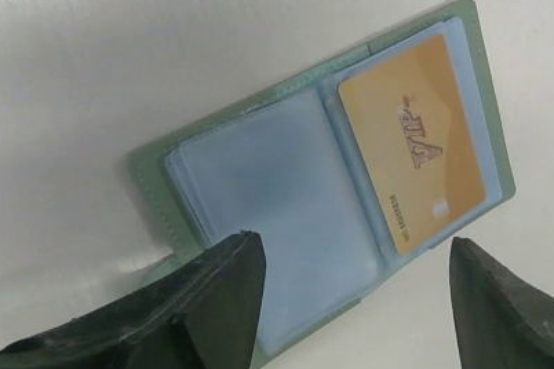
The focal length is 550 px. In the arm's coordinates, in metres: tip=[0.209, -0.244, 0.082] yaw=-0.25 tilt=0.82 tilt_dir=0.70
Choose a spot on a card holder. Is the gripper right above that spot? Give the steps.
Card holder: pixel (308, 164)
Where the gripper would land: (249, 172)
Offset right in the picture ≈ 0.025 m
Offset up in the picture ≈ 0.000 m
Picture right, in the arm's axes = (cos(yaw), sin(yaw)) = (cos(-0.25), sin(-0.25)) = (0.969, -0.247)
Picture up, in the arm's axes = (-sin(yaw), cos(yaw)) = (0.247, 0.969)
Move = offset right × picture right + offset up × picture up = 0.025 × (0.969, -0.247) + 0.000 × (0.247, 0.969) = (0.024, -0.006) m
Goal = tip + move = (0.209, -0.244) + (0.024, -0.006) = (0.233, -0.250) m
Length of the move = √(0.024² + (-0.006)²) = 0.025 m
Lined up (within 0.02 m)? 0.025 ≥ 0.02, so no
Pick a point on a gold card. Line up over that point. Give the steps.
Gold card: pixel (403, 106)
Where the gripper would land: (249, 172)
Offset right in the picture ≈ 0.068 m
Offset up in the picture ≈ 0.020 m
Picture right, in the arm's axes = (cos(yaw), sin(yaw)) = (cos(-0.25), sin(-0.25)) = (0.969, -0.247)
Picture up, in the arm's axes = (-sin(yaw), cos(yaw)) = (0.247, 0.969)
Move = offset right × picture right + offset up × picture up = 0.068 × (0.969, -0.247) + 0.020 × (0.247, 0.969) = (0.071, 0.003) m
Goal = tip + move = (0.209, -0.244) + (0.071, 0.003) = (0.280, -0.241) m
Length of the move = √(0.071² + 0.003²) = 0.071 m
Already lined up (within 0.02 m)? 0.071 ≥ 0.02, so no
